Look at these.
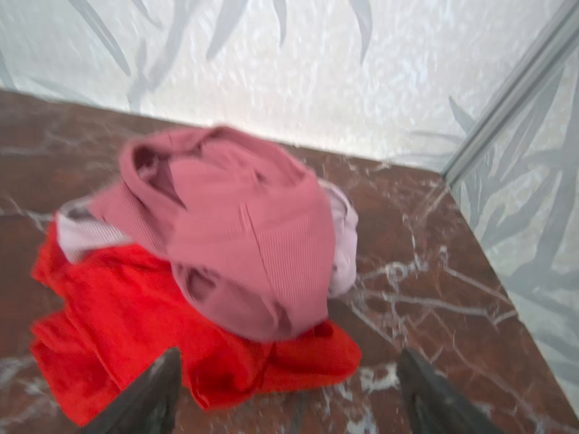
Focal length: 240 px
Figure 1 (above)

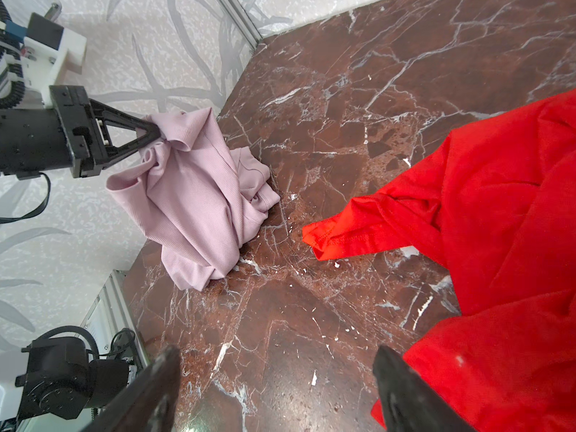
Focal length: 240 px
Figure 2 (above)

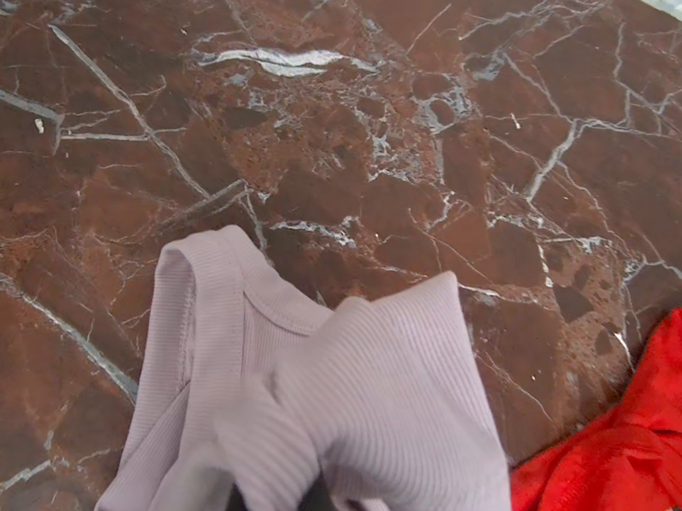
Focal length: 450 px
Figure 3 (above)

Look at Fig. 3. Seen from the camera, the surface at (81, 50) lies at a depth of 25.5 centimeters.
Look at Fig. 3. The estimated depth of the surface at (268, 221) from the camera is 27.5 centimeters.
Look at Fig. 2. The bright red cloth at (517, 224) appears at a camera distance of 19.7 centimeters.
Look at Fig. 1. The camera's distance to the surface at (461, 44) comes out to 35.9 centimeters.
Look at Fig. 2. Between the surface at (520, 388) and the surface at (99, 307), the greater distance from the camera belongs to the surface at (99, 307).
